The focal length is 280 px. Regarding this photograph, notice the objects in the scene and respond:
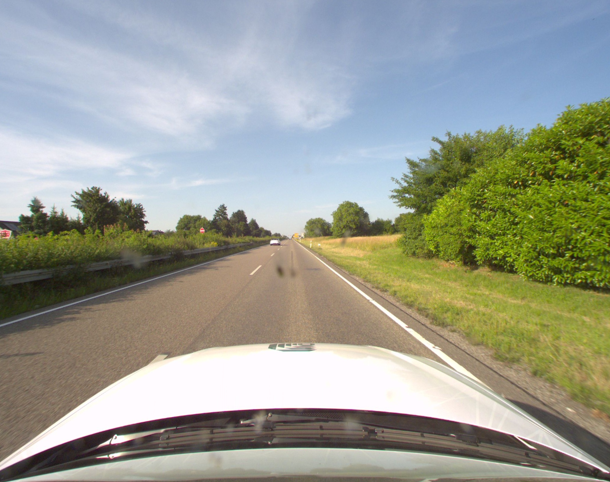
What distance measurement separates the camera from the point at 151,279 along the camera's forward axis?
35.2 ft

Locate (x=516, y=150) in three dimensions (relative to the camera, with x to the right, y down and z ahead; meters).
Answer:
(6.75, -2.89, 9.55)

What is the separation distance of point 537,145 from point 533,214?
201 centimetres

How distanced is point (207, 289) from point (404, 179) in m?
14.4

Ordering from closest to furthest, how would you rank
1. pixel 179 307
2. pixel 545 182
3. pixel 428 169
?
pixel 179 307, pixel 545 182, pixel 428 169

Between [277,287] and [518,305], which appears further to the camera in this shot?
[277,287]

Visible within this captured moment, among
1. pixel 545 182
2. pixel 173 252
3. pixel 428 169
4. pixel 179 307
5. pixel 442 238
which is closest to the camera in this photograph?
pixel 179 307

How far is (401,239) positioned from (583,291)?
1322 centimetres

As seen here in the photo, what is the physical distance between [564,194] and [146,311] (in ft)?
32.9

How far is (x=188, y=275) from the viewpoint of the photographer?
38.1 feet

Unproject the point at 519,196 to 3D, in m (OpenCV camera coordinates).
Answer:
(5.81, -1.20, 8.11)

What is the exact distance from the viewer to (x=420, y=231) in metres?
16.7

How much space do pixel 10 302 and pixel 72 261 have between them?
2.14m

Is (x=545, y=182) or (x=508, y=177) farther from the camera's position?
(x=508, y=177)

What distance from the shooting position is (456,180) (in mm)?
16483

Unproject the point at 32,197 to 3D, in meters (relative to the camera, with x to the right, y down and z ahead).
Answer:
(-29.34, -4.61, 28.50)

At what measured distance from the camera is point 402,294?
780 cm

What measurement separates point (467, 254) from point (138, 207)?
47.5 meters

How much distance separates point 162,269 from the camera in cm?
1263

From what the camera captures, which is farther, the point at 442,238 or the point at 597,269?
the point at 442,238

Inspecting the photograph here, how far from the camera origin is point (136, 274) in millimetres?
11106

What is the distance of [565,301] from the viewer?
6.79 meters

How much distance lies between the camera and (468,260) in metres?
12.3
